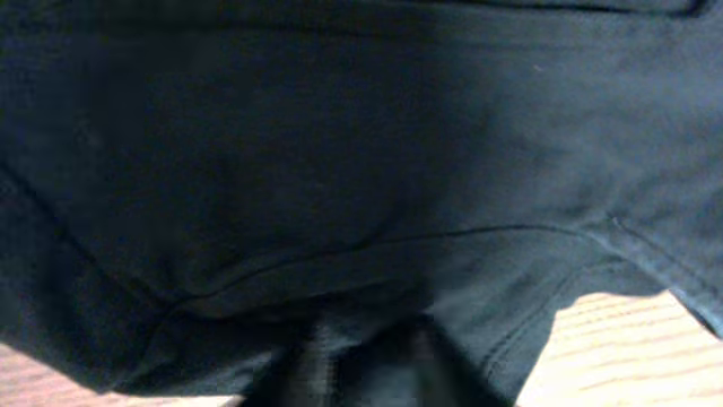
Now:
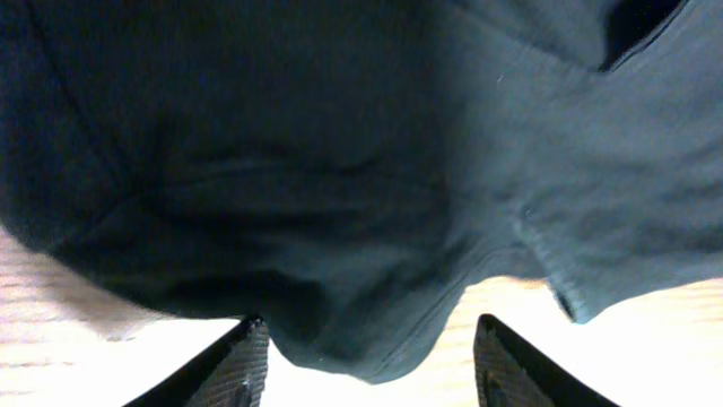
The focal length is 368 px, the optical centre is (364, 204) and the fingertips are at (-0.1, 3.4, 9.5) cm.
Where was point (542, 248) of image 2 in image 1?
[649, 257]
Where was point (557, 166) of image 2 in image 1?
[649, 149]
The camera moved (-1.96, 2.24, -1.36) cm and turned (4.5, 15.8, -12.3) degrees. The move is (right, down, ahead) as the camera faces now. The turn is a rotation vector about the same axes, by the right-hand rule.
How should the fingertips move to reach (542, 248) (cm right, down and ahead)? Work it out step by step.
In image 1: (649, 257)
Lens distortion: small
Corrected for the turn = (649, 257) rotated by (-4.5, -15.8, 12.3) degrees = (499, 319)
Shift in y = 319 - 248 = 71 px
Pixels from centre = 319 - 204 = 115 px
Depth = (focal length * move down - pixels from centre * move ahead) / shift = (368 * 2.24 - 115 * (-1.36)) / 71 = (824.32 - (-156.4)) / 71 = 980.72 / 71 = 13.8 cm
Right of the camera = (x - centre x) * depth / focal length = (542 - 364) * 13.8 / 368 = 6.7 cm
Down from the camera = (y - centre y) * depth / focal length = (248 - 204) * 13.8 / 368 = 1.7 cm
Offset = (right, down, depth) - fingertips = (6.7, 1.7, 13.8) - (-0.1, 3.4, 9.5) = (6.8, -1.7, 4.3) cm
Would the fingertips close on that exact spot? no
